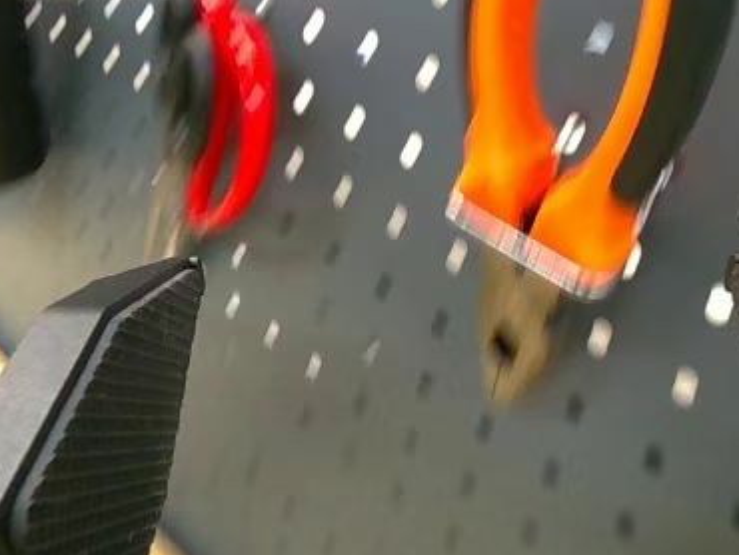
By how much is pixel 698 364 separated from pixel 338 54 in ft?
0.436

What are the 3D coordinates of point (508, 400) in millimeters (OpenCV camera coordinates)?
(39, 34, 226)

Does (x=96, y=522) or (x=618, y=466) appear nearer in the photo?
(x=96, y=522)

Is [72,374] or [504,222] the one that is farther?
[504,222]

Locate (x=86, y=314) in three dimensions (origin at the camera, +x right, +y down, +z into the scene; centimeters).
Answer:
(-2.8, 0.4, 8.1)

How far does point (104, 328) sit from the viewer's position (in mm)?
79

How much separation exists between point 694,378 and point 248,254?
0.164 meters

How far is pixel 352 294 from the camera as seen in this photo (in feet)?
0.847

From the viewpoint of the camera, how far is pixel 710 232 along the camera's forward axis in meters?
0.172

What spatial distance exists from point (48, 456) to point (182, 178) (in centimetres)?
20.9

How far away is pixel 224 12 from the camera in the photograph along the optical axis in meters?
0.228

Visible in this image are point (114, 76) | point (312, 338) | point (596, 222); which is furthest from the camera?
point (114, 76)

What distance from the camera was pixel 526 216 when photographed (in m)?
0.169

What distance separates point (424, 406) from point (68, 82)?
0.741 ft

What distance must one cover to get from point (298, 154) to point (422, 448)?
104mm

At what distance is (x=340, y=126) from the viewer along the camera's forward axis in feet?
0.791

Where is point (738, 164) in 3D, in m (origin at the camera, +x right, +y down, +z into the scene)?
(0.079, -0.024, 0.165)

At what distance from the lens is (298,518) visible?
0.320m

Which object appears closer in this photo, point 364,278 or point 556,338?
point 556,338

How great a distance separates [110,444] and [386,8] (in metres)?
0.171

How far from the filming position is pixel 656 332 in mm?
187

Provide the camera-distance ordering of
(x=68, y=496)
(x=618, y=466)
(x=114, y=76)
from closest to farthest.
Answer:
(x=68, y=496)
(x=618, y=466)
(x=114, y=76)

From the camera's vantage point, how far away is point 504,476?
9.25 inches
